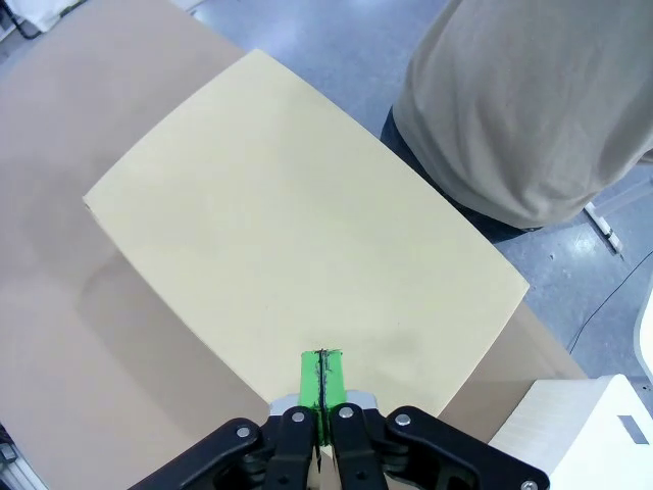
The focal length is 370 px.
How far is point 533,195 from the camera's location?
40.9cm

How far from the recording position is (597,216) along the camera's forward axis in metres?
1.362

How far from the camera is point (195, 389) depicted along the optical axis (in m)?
0.355

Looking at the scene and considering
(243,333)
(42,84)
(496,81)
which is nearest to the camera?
(243,333)

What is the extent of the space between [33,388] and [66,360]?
72 mm

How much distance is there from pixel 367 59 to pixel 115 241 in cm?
166.1

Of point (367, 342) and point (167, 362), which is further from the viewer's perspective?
point (167, 362)

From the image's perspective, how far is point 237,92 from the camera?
0.302 m

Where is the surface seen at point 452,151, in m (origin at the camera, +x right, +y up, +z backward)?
(0.167, 0.134, -0.461)

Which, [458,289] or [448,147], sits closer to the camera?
[458,289]

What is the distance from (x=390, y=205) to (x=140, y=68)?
0.412m

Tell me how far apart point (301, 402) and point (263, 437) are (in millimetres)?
20

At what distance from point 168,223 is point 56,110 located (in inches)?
14.04

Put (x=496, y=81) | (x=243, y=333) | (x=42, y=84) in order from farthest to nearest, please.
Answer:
(x=42, y=84) > (x=496, y=81) > (x=243, y=333)

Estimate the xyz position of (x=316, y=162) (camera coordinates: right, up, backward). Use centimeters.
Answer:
(-0.8, 7.2, -29.3)

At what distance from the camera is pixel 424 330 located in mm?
270

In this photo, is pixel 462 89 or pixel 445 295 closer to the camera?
pixel 445 295

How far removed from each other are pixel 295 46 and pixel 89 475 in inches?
70.33

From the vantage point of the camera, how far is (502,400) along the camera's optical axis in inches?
14.91

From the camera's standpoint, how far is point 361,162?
0.297 metres

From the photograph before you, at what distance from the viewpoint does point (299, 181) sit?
28.8cm

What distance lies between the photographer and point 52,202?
38.2cm

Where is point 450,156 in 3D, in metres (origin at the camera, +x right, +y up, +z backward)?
(0.165, 0.128, -0.466)
